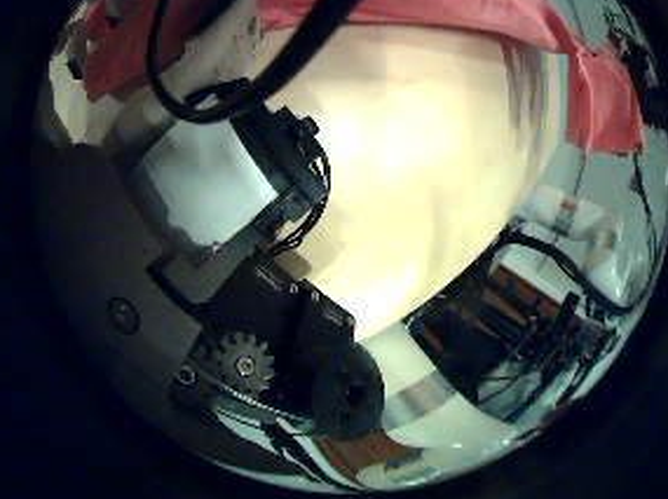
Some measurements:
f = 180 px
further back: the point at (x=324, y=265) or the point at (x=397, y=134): point at (x=324, y=265)
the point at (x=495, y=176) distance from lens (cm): 13
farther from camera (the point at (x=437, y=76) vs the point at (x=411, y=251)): point at (x=411, y=251)
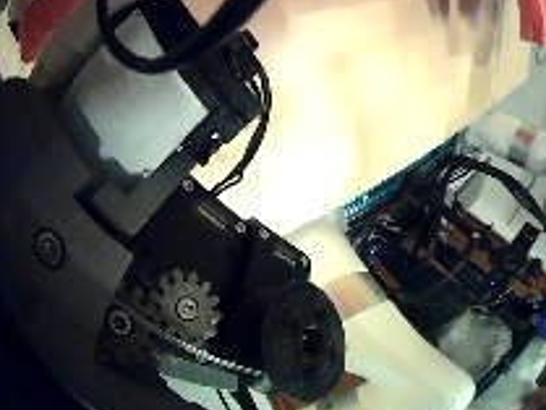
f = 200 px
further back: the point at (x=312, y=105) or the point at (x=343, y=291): point at (x=343, y=291)
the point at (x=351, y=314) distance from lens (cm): 18
